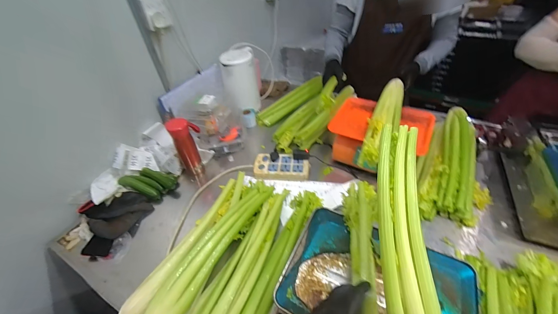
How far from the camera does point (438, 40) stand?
0.952m

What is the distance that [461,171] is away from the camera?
2.243 ft

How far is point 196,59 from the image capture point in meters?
0.887

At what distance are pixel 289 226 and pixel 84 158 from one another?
0.603 m

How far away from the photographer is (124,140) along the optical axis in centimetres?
77.4

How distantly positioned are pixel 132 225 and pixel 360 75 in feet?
3.321

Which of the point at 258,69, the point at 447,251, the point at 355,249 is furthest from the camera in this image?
the point at 258,69

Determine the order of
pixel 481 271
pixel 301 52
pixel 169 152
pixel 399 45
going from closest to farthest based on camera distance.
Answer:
pixel 481 271
pixel 169 152
pixel 399 45
pixel 301 52

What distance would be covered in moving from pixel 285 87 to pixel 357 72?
357 millimetres

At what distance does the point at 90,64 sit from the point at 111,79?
7.1 cm

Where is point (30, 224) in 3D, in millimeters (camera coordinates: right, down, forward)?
(-674, 182, 655)

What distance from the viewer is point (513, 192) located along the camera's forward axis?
0.672 metres

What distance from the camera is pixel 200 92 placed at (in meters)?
0.944

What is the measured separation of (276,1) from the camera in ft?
3.801

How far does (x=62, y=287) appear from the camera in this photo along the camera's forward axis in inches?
28.94

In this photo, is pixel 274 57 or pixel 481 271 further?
pixel 274 57

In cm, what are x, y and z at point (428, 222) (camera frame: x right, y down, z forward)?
(40.4, 17.7, 65.2)

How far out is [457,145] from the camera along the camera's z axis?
740 mm

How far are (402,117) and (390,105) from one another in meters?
0.062

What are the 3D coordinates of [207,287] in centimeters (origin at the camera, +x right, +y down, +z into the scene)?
(-16.1, 29.5, 54.3)

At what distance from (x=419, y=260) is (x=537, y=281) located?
15.17 inches

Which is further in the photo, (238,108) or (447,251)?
(238,108)

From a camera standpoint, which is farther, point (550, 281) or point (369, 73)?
point (369, 73)
